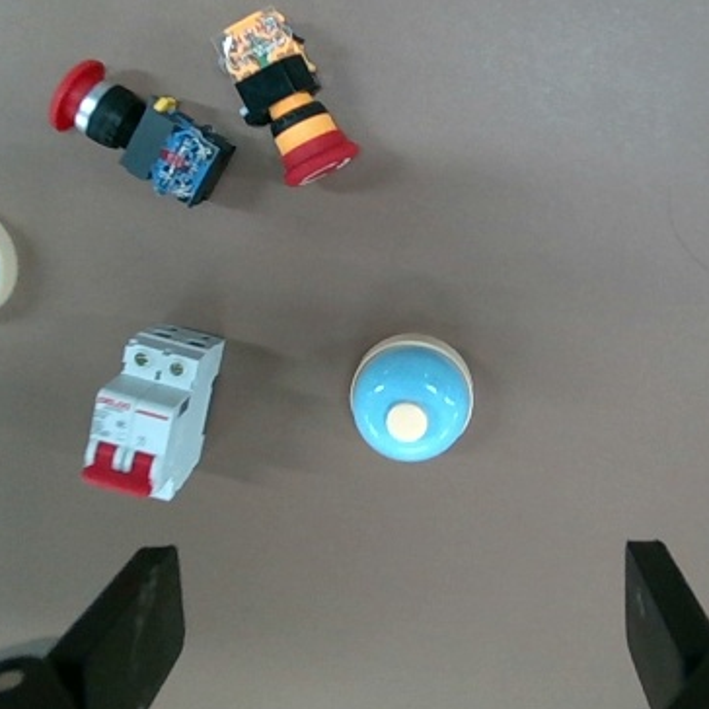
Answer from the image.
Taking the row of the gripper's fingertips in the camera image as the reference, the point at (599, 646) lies below it.
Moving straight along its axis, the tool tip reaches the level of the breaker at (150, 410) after 0.175m.
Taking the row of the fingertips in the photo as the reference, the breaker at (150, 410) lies above it.
